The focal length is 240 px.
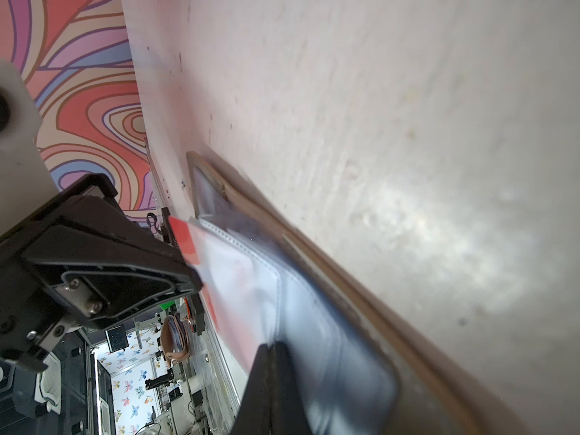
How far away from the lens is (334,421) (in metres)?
0.07

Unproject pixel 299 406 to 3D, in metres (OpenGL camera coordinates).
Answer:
(0.002, -0.046, -0.064)

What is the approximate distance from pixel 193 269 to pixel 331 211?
9.0 centimetres

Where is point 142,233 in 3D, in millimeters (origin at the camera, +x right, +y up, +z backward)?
(-81, -8, -127)

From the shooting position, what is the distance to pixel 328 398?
0.230ft

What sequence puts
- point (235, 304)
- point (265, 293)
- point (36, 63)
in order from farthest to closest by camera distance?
point (36, 63), point (235, 304), point (265, 293)

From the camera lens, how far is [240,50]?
0.263 ft

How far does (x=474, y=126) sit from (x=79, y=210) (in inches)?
6.61

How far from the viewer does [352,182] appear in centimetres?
5.4

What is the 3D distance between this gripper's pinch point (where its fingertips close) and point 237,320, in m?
0.03

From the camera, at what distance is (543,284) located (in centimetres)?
3.3

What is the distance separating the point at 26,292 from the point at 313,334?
0.14 metres

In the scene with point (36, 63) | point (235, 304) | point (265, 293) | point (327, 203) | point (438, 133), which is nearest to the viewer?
point (438, 133)

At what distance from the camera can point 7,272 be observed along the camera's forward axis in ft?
0.34

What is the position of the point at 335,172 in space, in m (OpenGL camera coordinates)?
(0.010, 0.010, -0.057)

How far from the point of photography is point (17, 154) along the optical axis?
11.0 cm

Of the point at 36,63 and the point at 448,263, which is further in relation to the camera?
the point at 36,63

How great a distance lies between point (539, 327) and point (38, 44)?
603 millimetres

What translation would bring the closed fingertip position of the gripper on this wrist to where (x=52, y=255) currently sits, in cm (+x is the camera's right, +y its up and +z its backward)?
(-10.5, 3.4, -1.4)

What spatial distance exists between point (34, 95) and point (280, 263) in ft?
1.89

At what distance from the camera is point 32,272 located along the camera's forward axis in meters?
0.11

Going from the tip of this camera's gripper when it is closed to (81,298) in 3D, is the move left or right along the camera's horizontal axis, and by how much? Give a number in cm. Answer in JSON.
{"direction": "left", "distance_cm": 10.9}

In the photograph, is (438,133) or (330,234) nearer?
(438,133)

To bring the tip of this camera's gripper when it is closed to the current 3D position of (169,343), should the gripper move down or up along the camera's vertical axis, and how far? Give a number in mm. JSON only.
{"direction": "down", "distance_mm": 258}

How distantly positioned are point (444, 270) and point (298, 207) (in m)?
0.04

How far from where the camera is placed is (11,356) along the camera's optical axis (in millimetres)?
116
